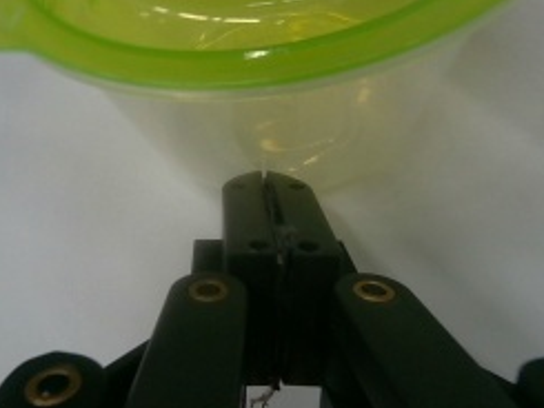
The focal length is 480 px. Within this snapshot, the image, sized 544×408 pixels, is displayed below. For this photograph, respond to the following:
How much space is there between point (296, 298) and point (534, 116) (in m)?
0.10

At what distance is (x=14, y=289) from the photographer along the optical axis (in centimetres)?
12.8

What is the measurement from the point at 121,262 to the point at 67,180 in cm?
3.4

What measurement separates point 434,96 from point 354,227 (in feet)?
0.14

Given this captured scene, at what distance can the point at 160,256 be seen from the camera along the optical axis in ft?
0.42

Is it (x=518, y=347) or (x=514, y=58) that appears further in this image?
(x=514, y=58)

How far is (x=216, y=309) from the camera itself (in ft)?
0.23

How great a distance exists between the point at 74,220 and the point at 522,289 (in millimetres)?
118

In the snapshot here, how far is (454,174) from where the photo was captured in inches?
5.23

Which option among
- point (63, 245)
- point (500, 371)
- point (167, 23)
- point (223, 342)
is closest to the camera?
point (223, 342)

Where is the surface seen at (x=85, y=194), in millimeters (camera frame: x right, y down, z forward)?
(-56, -3, 140)

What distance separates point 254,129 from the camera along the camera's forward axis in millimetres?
133

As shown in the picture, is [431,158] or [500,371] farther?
[431,158]

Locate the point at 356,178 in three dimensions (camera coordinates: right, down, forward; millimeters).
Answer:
(22, -7, 130)

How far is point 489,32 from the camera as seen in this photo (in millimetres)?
146

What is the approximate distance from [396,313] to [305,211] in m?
0.03

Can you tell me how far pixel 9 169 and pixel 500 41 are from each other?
15.5 cm

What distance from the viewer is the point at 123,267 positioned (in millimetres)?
129

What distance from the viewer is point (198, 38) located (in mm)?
161

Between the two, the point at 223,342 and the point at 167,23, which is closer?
the point at 223,342

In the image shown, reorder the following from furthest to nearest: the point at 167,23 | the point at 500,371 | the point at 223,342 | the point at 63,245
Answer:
the point at 167,23 > the point at 63,245 > the point at 500,371 > the point at 223,342

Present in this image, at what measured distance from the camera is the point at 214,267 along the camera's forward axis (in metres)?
0.09

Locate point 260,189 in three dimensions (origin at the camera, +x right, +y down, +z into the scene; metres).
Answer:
(-0.003, -0.003, 0.101)
